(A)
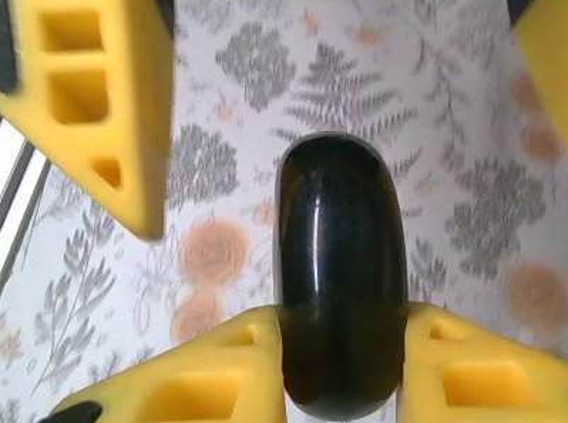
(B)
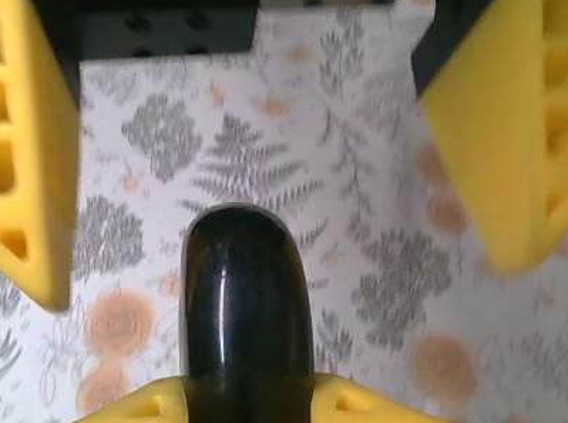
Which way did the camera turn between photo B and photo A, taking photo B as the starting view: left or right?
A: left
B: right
A
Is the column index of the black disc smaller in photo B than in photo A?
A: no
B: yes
B
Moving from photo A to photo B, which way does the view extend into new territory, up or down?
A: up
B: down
A
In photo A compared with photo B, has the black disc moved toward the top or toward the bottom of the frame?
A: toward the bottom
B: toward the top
B
